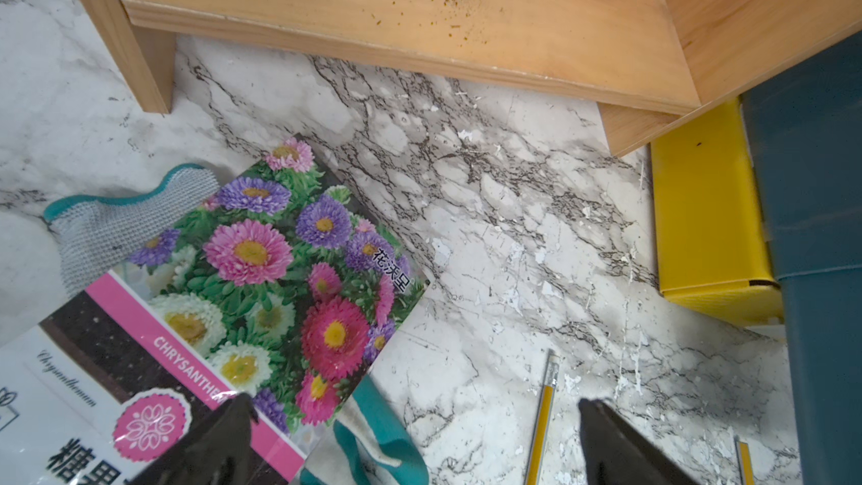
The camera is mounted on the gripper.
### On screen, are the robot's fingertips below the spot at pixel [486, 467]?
no

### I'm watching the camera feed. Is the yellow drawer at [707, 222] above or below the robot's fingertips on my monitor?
above

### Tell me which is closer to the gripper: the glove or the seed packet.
the seed packet

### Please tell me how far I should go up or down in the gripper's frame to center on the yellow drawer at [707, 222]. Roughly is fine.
down by 3cm

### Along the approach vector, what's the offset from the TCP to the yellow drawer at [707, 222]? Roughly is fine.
17cm

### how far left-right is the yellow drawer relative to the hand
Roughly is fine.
right by 22cm

